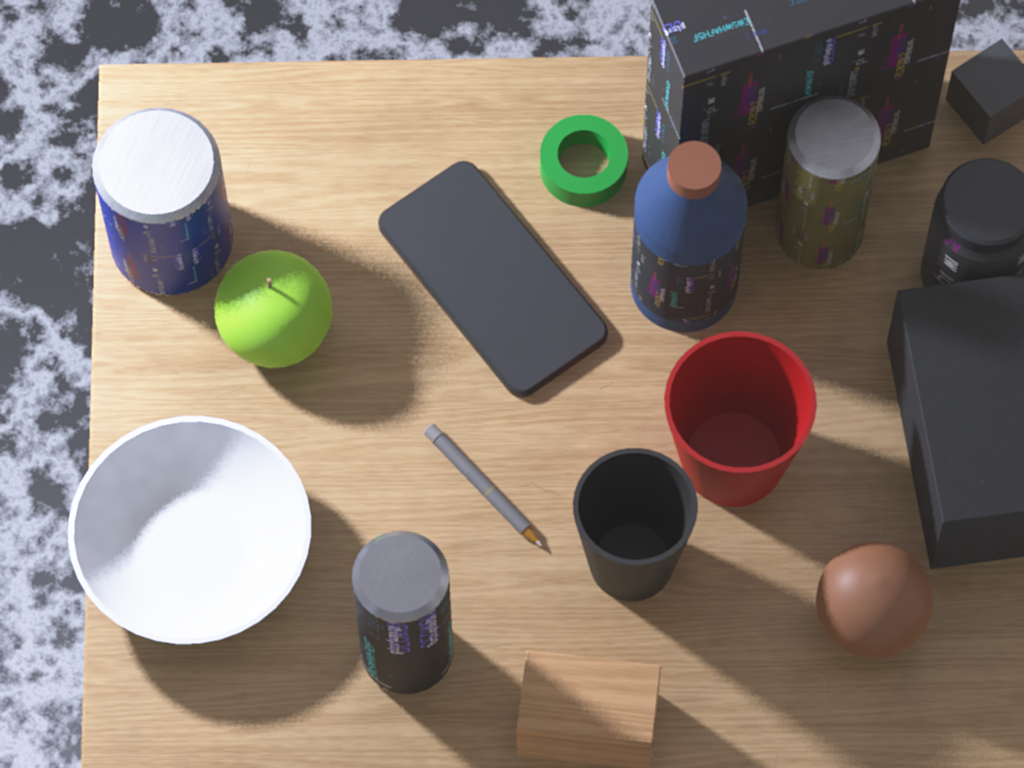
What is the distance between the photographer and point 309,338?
7.584ft

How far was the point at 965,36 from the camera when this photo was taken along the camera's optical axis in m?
3.460

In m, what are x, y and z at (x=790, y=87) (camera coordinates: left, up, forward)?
(-0.159, 0.169, 2.256)

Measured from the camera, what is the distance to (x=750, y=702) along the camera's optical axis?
89.37 inches

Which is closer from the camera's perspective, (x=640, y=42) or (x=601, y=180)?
(x=601, y=180)

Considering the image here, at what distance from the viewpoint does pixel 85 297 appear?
3368mm

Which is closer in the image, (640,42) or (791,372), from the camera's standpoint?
(791,372)

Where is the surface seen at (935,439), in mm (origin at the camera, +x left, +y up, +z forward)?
(-240, -31, 2249)

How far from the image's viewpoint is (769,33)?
2.206 meters

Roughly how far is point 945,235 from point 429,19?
124.9 cm

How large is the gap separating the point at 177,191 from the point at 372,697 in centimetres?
31.1

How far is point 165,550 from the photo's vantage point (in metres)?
2.303

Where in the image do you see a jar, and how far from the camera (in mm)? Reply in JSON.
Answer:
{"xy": [976, 225], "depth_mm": 2268}

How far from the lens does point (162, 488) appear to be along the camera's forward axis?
2.315 meters

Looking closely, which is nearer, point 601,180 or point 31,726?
point 601,180

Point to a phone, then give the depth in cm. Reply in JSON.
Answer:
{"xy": [493, 278], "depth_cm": 236.4}

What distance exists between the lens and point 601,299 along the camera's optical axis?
2.367 meters

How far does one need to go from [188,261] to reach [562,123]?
0.803ft

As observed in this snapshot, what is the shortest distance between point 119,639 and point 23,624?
986 mm
